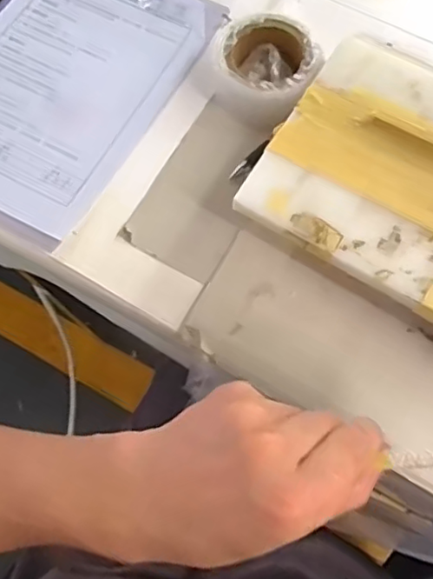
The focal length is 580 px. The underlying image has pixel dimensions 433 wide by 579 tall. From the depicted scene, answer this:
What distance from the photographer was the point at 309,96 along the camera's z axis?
47.5cm

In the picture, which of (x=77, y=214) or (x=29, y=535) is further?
(x=77, y=214)

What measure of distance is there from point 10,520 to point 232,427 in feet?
0.494

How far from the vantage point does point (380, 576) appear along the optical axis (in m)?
0.663

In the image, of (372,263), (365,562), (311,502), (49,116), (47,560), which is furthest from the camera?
(365,562)

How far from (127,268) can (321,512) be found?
0.281 metres

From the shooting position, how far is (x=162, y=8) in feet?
1.890

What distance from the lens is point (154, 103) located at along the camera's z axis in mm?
543

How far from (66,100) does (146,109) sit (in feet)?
0.257

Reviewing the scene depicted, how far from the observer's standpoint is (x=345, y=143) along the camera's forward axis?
1.514 feet

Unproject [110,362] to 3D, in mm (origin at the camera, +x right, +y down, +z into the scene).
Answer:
(-208, 135, 1203)

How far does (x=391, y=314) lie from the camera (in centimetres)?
49.1

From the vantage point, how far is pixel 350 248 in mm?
441

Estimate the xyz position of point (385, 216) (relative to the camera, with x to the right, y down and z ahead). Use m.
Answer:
(0.132, -0.058, 0.448)

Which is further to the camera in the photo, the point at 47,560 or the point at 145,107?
the point at 47,560

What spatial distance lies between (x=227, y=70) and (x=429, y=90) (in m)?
0.179

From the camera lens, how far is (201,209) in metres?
0.514

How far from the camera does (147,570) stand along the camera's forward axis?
0.581m

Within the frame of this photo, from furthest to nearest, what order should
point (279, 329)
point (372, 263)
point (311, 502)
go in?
point (279, 329) > point (372, 263) > point (311, 502)

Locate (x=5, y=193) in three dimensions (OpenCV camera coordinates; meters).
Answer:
(-0.187, -0.087, 0.515)

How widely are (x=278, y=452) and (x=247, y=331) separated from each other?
219 mm

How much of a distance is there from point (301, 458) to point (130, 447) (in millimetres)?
88
